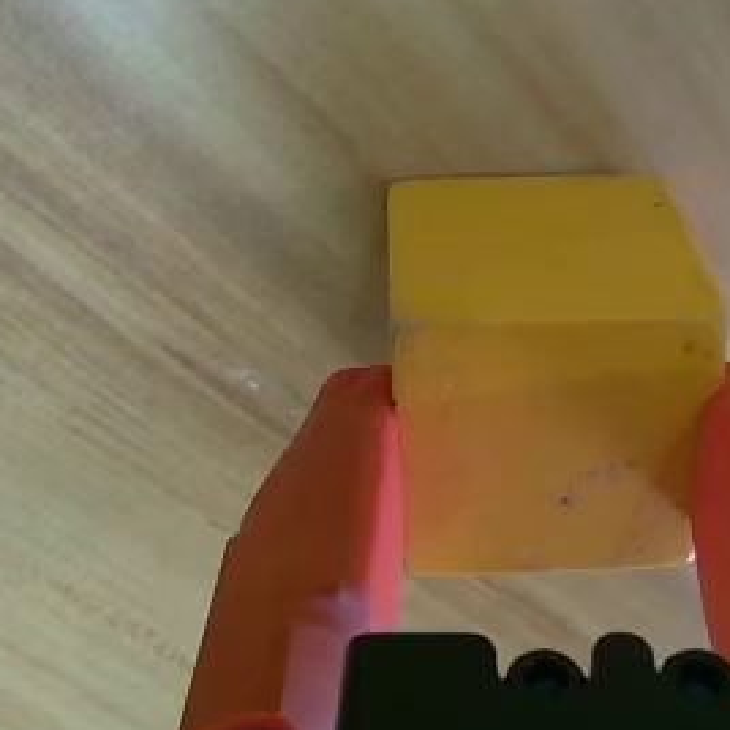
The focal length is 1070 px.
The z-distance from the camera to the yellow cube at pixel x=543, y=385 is 0.127 metres.
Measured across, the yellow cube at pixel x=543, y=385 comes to 0.039 metres.
